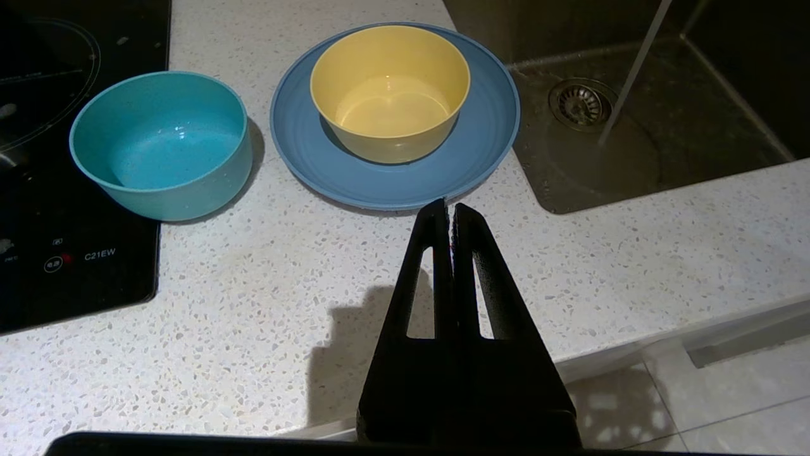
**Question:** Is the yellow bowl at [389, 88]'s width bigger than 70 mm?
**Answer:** yes

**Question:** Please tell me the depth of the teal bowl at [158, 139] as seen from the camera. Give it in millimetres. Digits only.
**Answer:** 345

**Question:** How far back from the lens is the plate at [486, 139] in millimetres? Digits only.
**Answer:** 345

